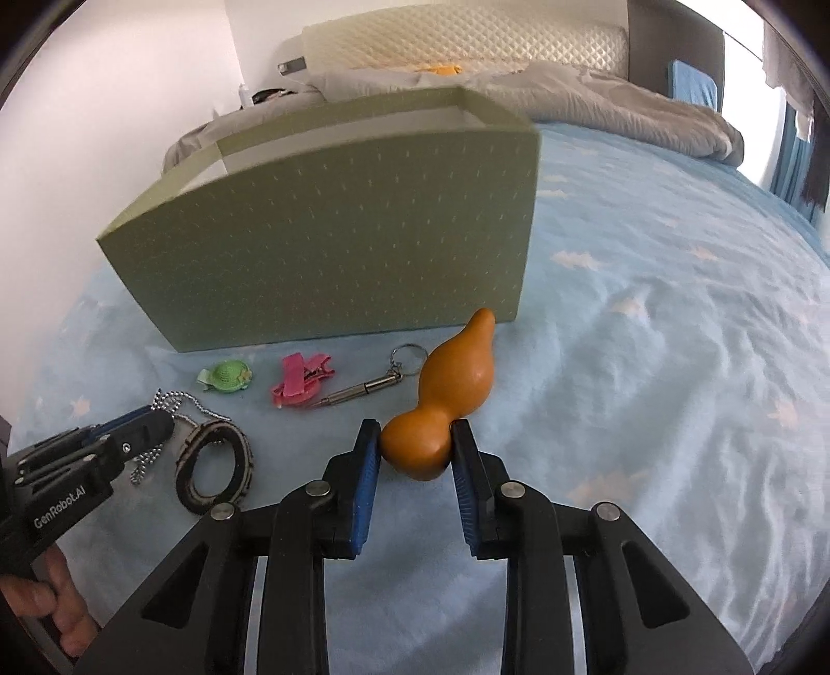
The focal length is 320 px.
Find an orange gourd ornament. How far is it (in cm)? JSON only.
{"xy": [456, 376], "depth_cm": 11.5}
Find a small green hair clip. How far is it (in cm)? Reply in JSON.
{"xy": [229, 376], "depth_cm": 15.8}
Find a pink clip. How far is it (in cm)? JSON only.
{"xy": [304, 376], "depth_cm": 14.8}
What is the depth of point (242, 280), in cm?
14.0
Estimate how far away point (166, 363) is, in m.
0.181
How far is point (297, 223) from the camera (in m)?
0.117
